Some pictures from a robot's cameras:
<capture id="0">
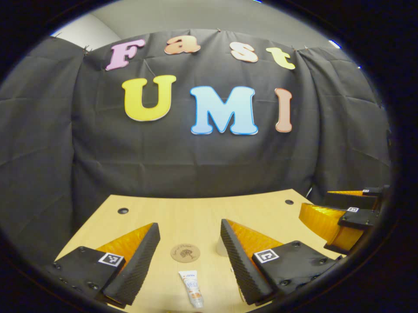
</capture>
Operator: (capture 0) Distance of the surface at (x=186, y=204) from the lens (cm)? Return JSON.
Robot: {"answer_cm": 64.8}
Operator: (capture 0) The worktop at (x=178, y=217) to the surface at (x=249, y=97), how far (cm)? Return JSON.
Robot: {"answer_cm": 81.5}
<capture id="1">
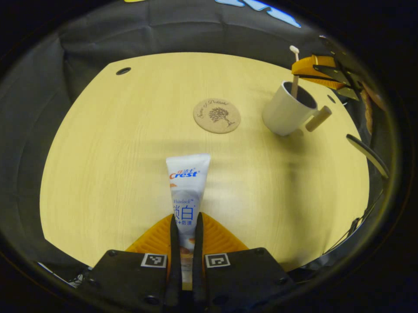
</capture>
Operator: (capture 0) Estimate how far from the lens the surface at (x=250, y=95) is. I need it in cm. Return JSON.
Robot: {"answer_cm": 74.1}
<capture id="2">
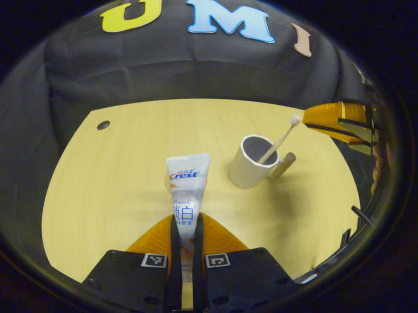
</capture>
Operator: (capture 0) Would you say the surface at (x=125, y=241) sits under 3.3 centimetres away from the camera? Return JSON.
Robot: {"answer": false}
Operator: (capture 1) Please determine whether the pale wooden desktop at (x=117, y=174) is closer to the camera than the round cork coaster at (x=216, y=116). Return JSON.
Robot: {"answer": true}
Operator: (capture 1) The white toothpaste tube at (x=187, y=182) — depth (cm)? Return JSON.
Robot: {"answer_cm": 12.4}
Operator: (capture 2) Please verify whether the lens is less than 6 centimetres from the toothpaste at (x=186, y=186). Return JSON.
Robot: {"answer": false}
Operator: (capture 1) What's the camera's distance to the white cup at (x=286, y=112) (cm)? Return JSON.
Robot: {"answer_cm": 22.7}
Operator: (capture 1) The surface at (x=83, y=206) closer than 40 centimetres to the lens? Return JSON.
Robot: {"answer": true}
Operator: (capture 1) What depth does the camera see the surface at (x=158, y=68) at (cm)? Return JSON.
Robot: {"answer_cm": 36.1}
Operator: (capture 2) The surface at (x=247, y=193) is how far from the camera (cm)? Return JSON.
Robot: {"answer_cm": 31.6}
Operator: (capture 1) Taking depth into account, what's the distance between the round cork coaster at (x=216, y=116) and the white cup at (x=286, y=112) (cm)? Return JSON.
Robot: {"answer_cm": 14.9}
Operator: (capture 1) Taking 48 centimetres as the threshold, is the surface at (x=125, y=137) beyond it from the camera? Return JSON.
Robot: {"answer": false}
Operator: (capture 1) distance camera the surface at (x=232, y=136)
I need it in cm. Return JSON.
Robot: {"answer_cm": 27.8}
